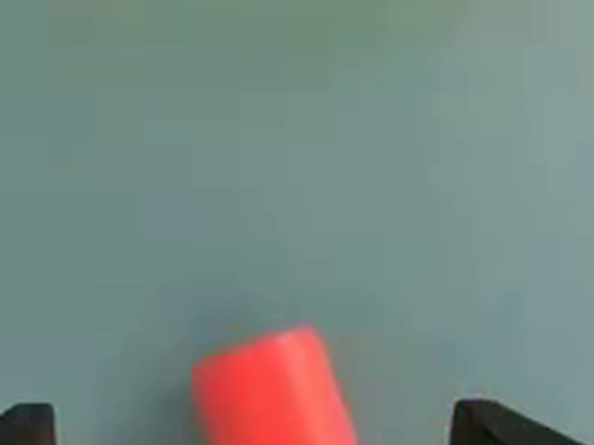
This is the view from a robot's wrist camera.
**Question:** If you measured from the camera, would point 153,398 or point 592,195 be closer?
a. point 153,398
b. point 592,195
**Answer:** a.

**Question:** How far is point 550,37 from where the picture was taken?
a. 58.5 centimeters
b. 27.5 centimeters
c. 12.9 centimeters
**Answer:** b.

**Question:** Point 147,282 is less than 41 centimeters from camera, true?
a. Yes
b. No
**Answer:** a.

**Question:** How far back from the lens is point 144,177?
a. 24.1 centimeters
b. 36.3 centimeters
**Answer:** a.

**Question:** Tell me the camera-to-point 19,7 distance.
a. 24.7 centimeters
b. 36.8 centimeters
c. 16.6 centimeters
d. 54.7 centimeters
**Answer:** a.

